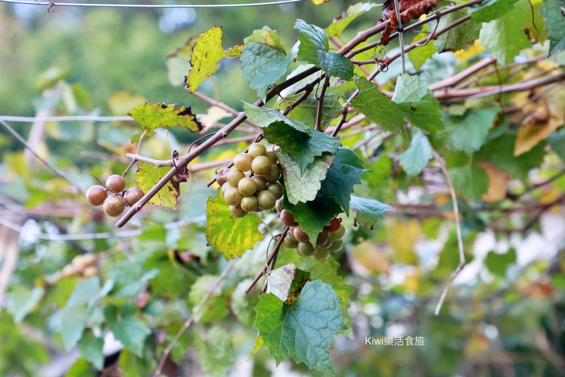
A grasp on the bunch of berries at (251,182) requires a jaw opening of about 7 centimetres.
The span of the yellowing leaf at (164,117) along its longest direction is 7 centimetres.
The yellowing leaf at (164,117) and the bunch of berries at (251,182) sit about 15 centimetres from each other.
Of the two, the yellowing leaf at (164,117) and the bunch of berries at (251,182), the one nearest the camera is the bunch of berries.
